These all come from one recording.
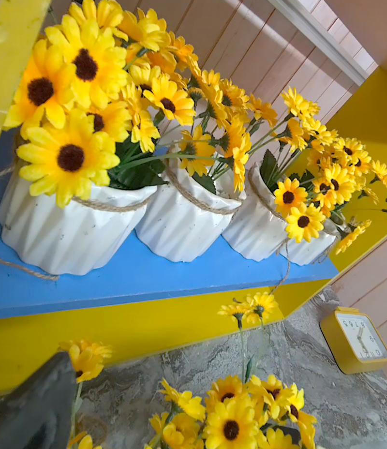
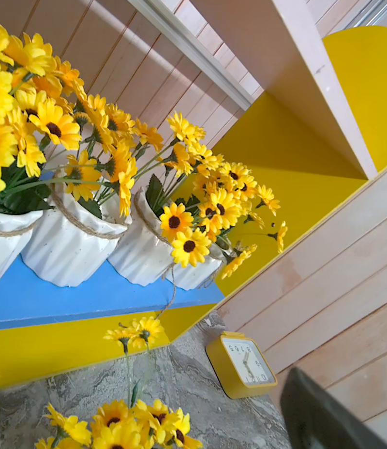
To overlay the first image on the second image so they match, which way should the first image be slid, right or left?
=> Left.
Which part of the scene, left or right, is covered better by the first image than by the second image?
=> Left.
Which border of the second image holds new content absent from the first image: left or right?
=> Right.
